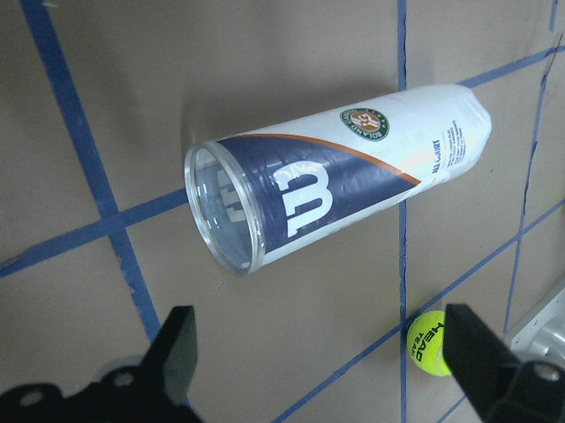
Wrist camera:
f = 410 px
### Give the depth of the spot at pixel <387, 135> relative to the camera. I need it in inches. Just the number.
9.5

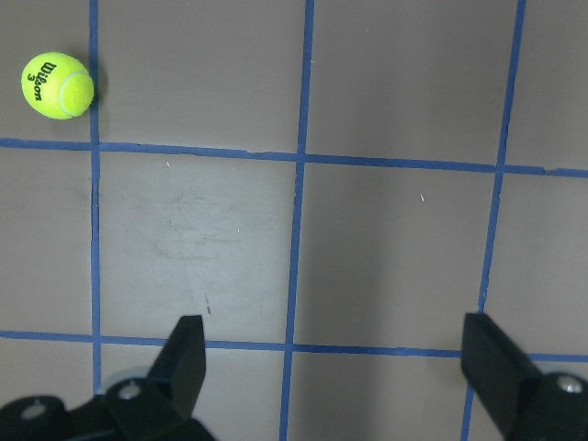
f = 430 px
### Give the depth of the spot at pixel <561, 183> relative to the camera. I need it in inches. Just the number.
20.3

